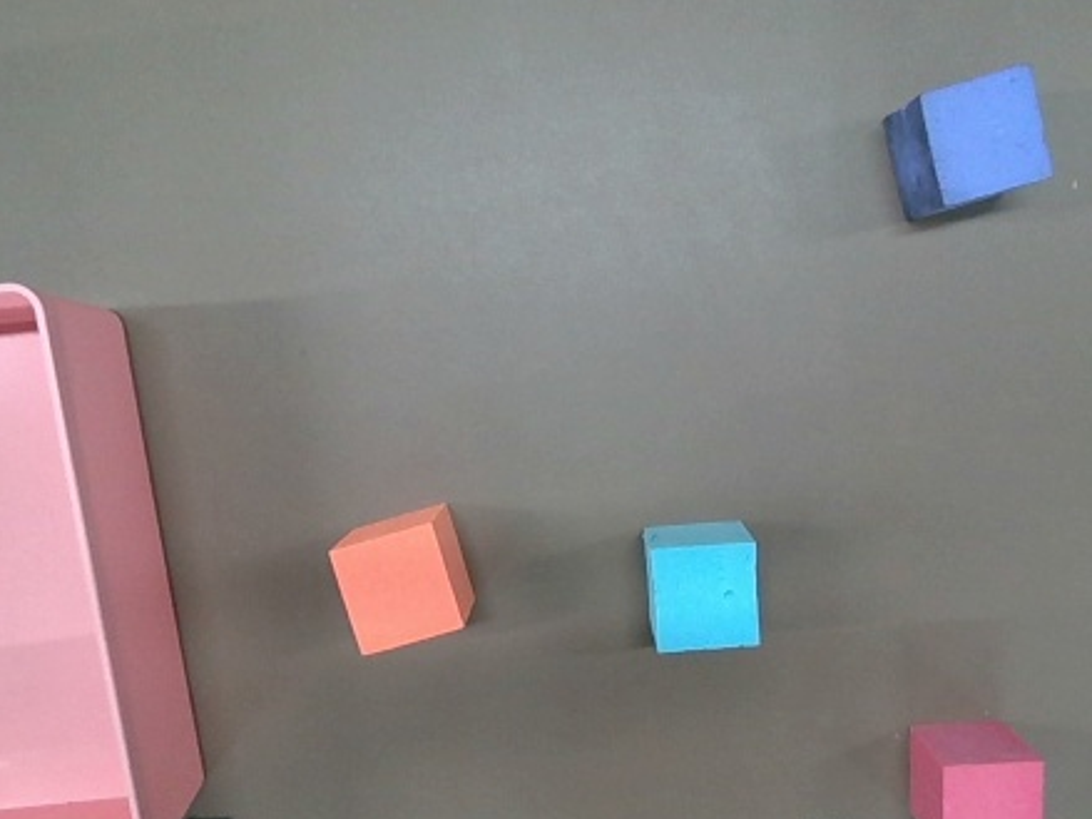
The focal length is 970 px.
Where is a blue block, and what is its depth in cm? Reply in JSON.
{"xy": [966, 145], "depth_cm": 49.2}
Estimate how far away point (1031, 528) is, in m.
0.585
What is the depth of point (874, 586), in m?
0.591
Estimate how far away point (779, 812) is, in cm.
61.4
